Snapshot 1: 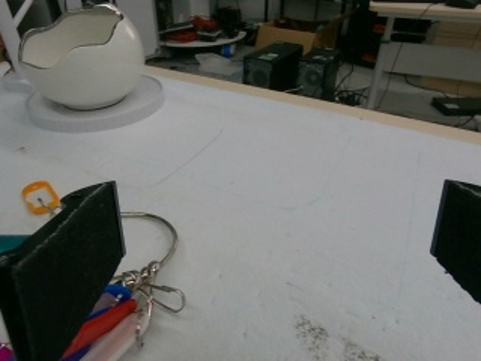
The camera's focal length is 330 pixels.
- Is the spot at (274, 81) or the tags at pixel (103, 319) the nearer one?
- The tags at pixel (103, 319)
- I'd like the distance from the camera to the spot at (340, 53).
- 177.9cm
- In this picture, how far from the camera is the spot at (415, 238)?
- 23.8cm
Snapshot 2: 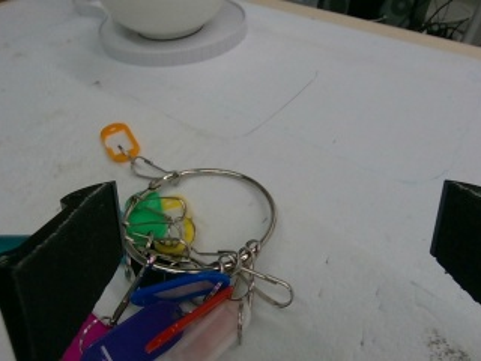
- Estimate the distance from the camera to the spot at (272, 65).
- 31.8cm
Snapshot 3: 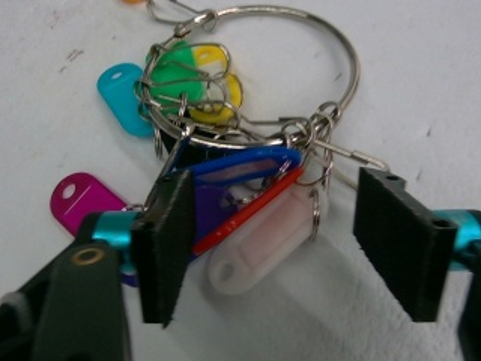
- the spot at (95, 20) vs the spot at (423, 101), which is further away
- The spot at (95, 20)
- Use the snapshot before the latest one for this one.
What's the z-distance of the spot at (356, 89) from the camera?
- 28.5cm
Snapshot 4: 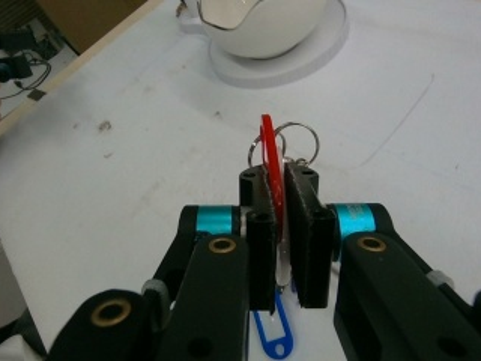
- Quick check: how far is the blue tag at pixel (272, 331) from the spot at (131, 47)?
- 46.3cm
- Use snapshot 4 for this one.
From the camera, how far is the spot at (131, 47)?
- 50.5cm
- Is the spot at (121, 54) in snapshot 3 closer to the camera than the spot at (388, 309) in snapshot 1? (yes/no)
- Yes
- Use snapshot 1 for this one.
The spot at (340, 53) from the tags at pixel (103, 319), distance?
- 189.0cm
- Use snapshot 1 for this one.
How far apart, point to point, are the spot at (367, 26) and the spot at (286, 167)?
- 257.2cm
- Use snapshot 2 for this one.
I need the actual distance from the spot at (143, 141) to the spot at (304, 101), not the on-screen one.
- 13.6cm
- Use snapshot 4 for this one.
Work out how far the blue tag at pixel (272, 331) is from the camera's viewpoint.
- 21.6cm
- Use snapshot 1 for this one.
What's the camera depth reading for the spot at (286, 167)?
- 31.0cm
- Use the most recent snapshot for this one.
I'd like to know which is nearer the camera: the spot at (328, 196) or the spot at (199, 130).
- The spot at (328, 196)
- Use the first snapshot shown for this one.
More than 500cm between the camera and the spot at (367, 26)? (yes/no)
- No
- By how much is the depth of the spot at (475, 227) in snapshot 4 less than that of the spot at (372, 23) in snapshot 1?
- 218.9cm
